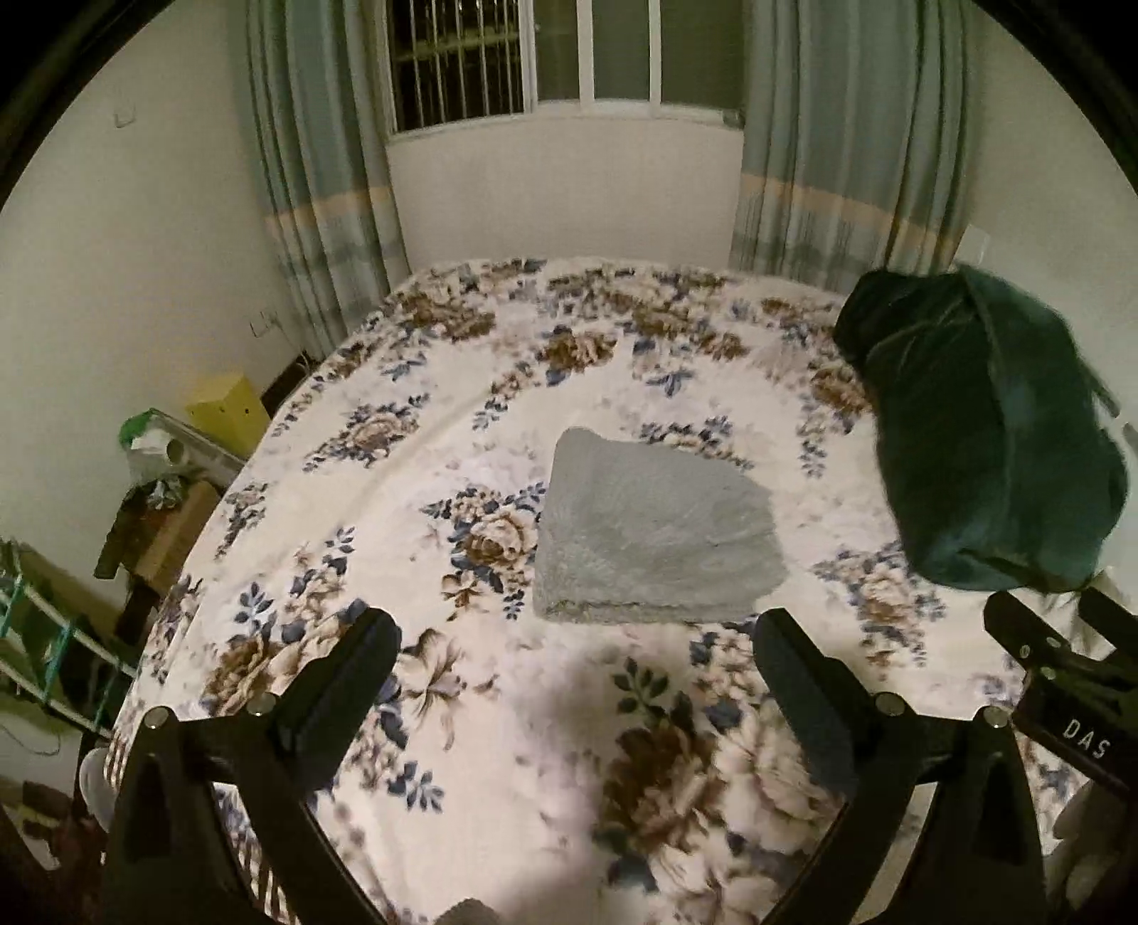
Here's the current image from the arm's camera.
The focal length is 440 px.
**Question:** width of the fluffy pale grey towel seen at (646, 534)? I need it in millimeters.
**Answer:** About 318mm

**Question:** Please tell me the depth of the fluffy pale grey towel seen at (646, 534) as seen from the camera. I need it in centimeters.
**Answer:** About 54.4cm

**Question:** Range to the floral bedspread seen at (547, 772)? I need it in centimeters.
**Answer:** About 35.3cm

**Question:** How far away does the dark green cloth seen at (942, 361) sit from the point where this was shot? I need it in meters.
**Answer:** About 0.538m

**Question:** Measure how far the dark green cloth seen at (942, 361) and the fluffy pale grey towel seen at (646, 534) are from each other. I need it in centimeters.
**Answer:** About 61.5cm

